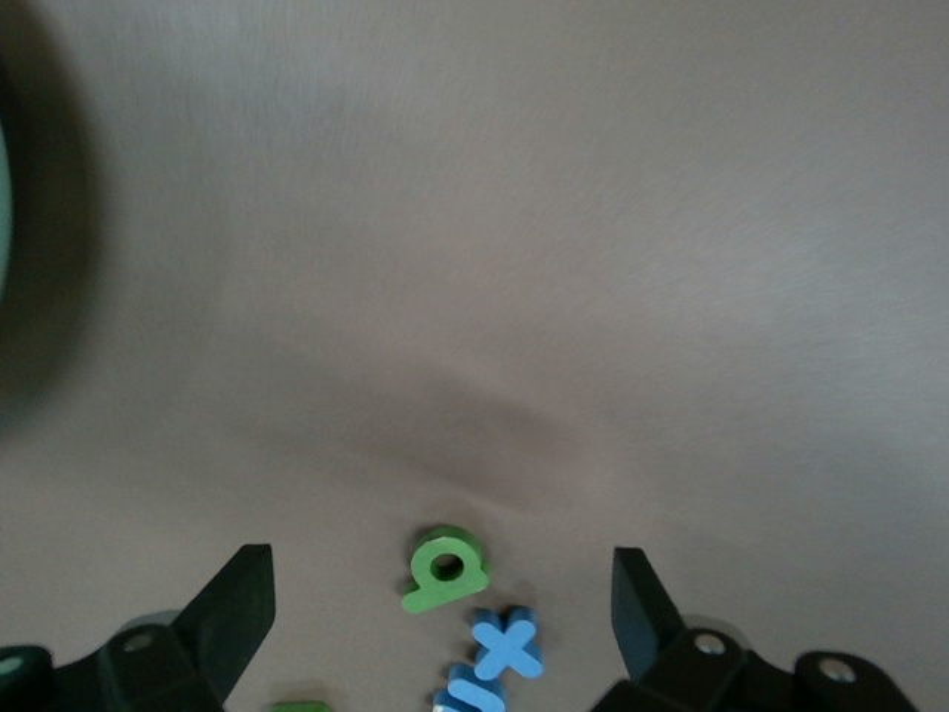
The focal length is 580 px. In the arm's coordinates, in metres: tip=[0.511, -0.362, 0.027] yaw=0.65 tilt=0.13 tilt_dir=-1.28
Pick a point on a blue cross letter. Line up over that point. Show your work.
Blue cross letter: at (506, 645)
Going straight down, the gripper lands at: (453, 521)
Offset right in the image ≈ 0.017 m
Offset up in the image ≈ -0.046 m
Image right, in the arm's axes = (cos(yaw), sin(yaw)) = (cos(0.65), sin(0.65)) = (0.796, 0.605)
Image up, in the arm's axes = (-sin(yaw), cos(yaw)) = (-0.605, 0.796)
Move = offset right * image right + offset up * image up = 0.017 * (0.796, 0.605) + (-0.046) * (-0.605, 0.796) = (0.041, -0.026) m
Goal = tip + move = (0.511, -0.362) + (0.041, -0.026) = (0.552, -0.388) m
Distance to move = sqrt(0.041^2 + (-0.026)^2) = 0.049 m
Already lined up (within 0.02 m)? 0.049 >= 0.02, so no
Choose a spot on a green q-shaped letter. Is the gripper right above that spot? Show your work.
Green q-shaped letter: at (442, 568)
Going straight down, the gripper lands at: (453, 521)
Offset right in the image ≈ -0.005 m
Offset up in the image ≈ -0.019 m
Image right, in the arm's axes = (cos(yaw), sin(yaw)) = (cos(0.65), sin(0.65)) = (0.796, 0.605)
Image up, in the arm's axes = (-sin(yaw), cos(yaw)) = (-0.605, 0.796)
Move = offset right * image right + offset up * image up = -0.005 * (0.796, 0.605) + (-0.019) * (-0.605, 0.796) = (0.008, -0.018) m
Goal = tip + move = (0.511, -0.362) + (0.008, -0.018) = (0.519, -0.380) m
Distance to move = sqrt(0.008^2 + (-0.018)^2) = 0.01970 m
Lined up (within 0.02 m)? 0.01970 < 0.02, so yes
